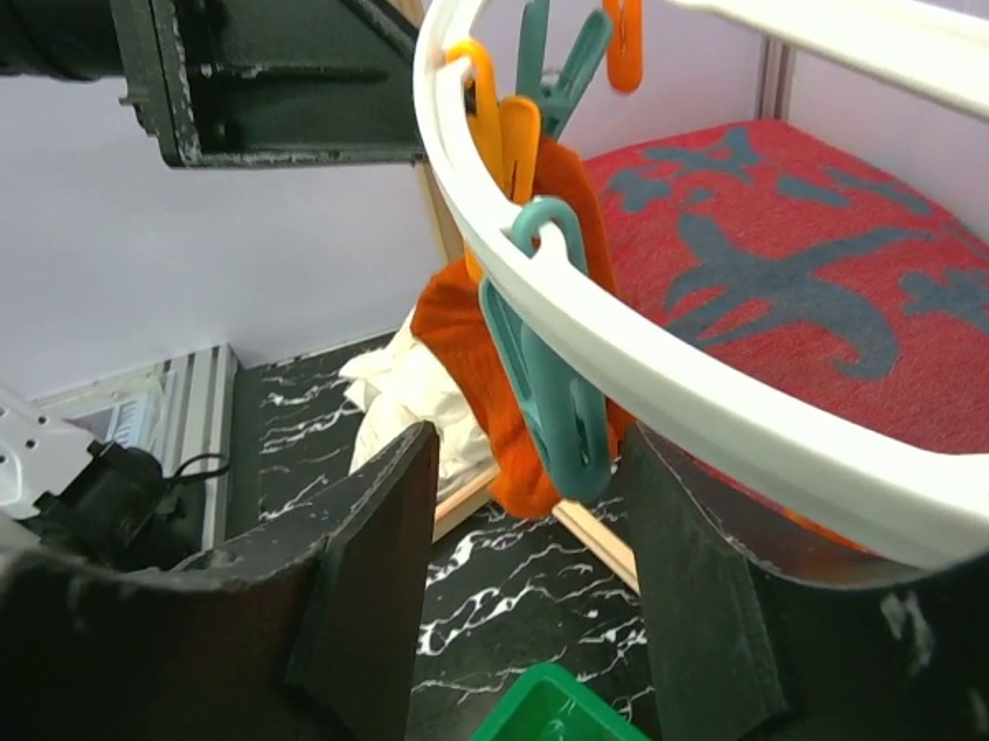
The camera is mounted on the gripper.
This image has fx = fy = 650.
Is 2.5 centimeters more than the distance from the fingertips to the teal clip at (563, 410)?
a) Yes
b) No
a
